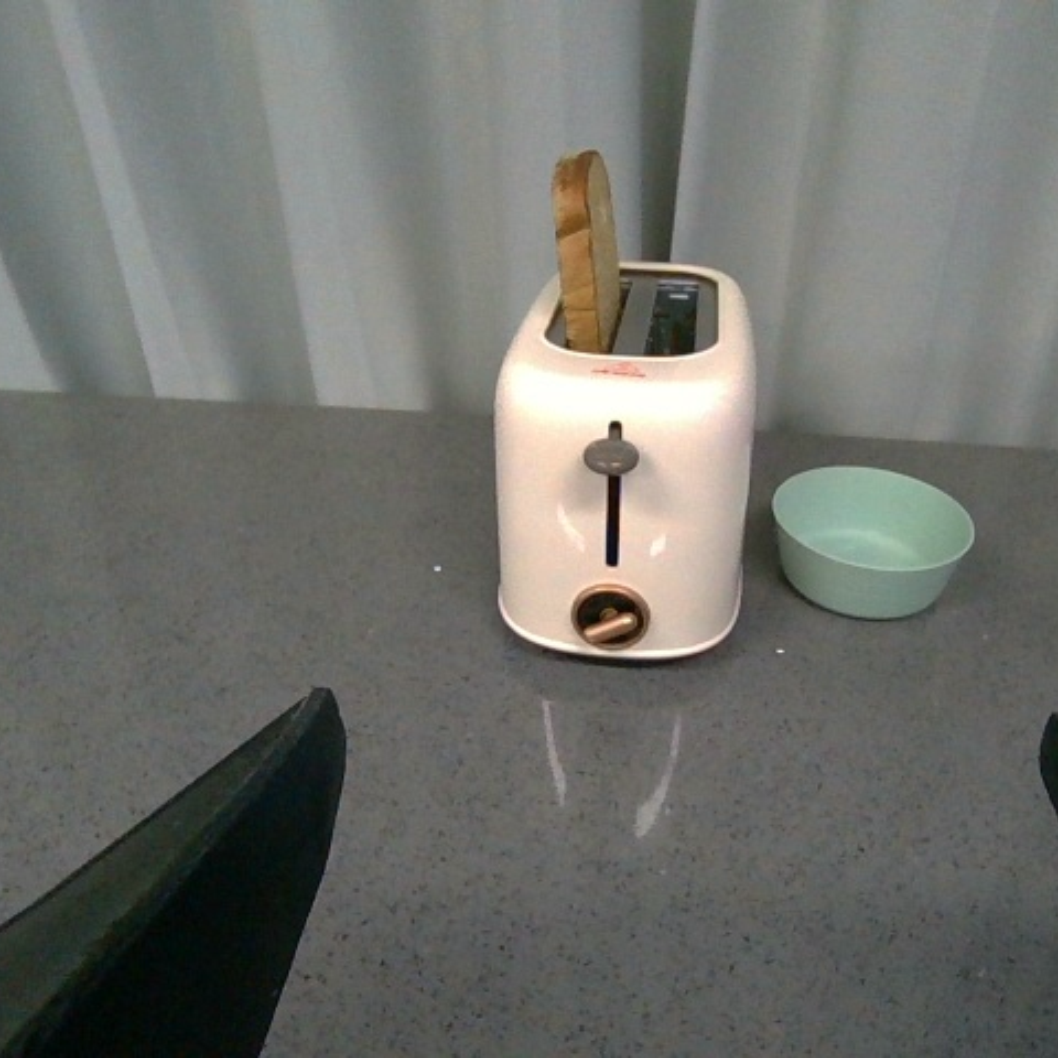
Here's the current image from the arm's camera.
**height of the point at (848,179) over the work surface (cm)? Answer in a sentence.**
Relative to the work surface, the height of the point at (848,179) is 20.5 centimetres.

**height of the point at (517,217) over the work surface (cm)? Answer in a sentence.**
Relative to the work surface, the height of the point at (517,217) is 17.3 centimetres.

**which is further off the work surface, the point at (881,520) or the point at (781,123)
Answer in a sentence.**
Of the point at (881,520) and the point at (781,123), the point at (781,123) is higher.

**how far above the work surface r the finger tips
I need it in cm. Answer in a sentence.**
The tool tip's height over the work surface is 23.6 centimetres.

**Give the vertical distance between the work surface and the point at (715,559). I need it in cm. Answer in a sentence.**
The point at (715,559) is 7.4 centimetres above the work surface.

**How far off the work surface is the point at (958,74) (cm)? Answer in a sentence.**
The point at (958,74) is 27.4 centimetres above the work surface.

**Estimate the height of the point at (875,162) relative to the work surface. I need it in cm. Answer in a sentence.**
The point at (875,162) is 21.7 centimetres above the work surface.

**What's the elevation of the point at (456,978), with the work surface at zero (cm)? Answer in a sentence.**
Relative to the work surface, the height of the point at (456,978) is 0.0 centimetres.

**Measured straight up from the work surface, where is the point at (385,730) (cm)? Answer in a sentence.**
Measured up from the work surface, the point at (385,730) is at 0.0 centimetres.

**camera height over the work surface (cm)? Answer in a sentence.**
The lens's height over the work surface is 30.7 centimetres.

